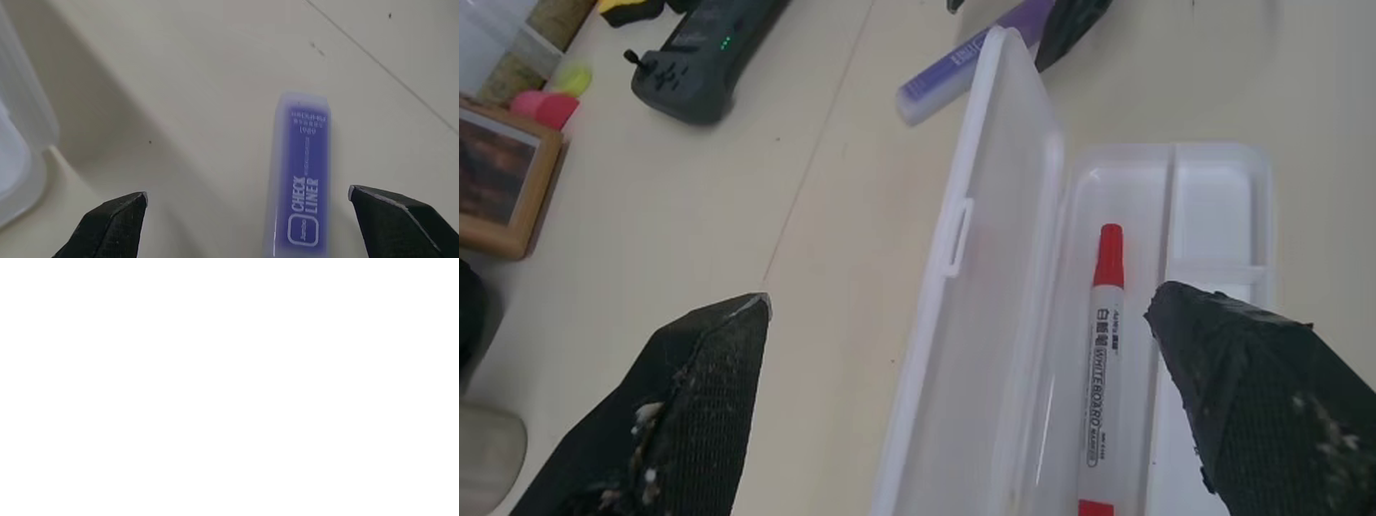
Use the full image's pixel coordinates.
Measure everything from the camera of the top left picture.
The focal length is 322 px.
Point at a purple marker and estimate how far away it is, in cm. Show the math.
Location: (298, 255)
Edge pixels: (265, 227), (327, 227)
Apparent span = 327 - 265 = 62 px
Real span: about 2.5 cm
Distance from the camera = focal length * real span / apparent span = 322 * 2.5 / 62 = 13.0 cm
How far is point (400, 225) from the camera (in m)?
0.075
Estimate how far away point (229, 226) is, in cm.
13.8
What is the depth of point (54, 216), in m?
0.133
